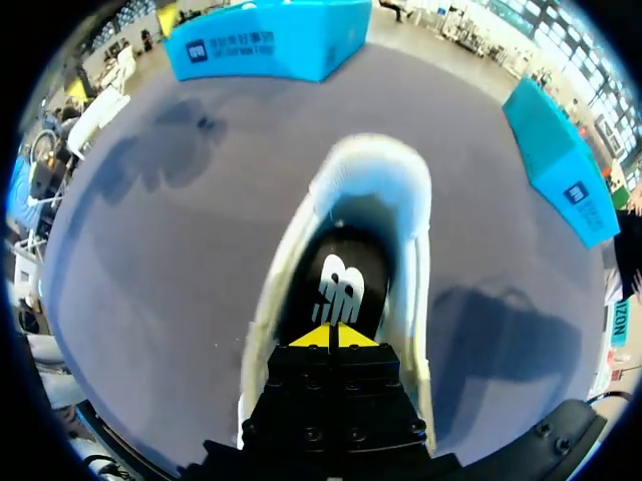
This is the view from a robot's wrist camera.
The vector from point 331,279 to the dark insole @ 336,282 has a length of 4 mm.
The z-distance from the camera to the dark insole @ 336,282 is 127 mm.
From where the picture was taken, point 294,148 is about 211 mm away.
From the lens, point 331,279 is about 126 mm away.
The direct distance between point 205,115 and point 168,216 works out to 168 mm.
Comparing point 239,202 and point 205,115, the smaller distance from the camera belongs to point 239,202.
Measured from the camera, point 465,187 is 220 mm away.
